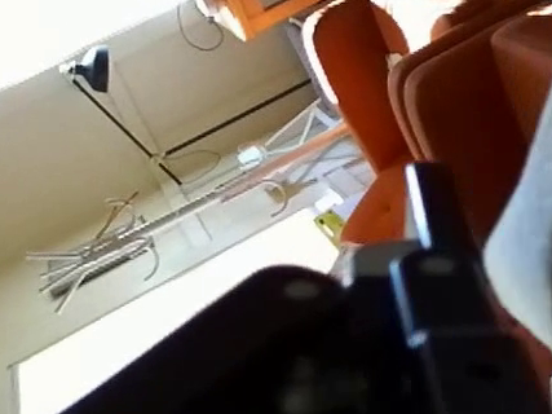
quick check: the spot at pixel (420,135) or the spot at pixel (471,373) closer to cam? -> The spot at pixel (471,373)
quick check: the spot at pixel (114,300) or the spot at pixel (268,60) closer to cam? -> The spot at pixel (114,300)
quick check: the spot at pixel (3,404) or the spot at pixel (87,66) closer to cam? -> The spot at pixel (3,404)
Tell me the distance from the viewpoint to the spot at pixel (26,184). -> ~4.6 meters
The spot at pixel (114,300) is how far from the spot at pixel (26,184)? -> ~1.0 meters
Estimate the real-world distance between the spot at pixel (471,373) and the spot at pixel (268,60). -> ~4.6 meters
